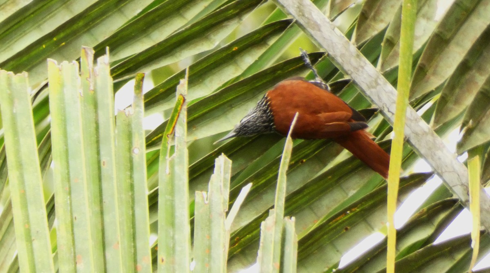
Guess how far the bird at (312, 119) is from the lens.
Roughly 95.5 cm.
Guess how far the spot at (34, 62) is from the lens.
Roughly 83.7 cm.
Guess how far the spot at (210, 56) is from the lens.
Roughly 85.4 cm.
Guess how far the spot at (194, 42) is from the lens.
Roughly 86.6 cm.
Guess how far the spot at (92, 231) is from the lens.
Roughly 61.8 cm.
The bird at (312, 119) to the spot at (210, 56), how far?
I get 16.9 cm.
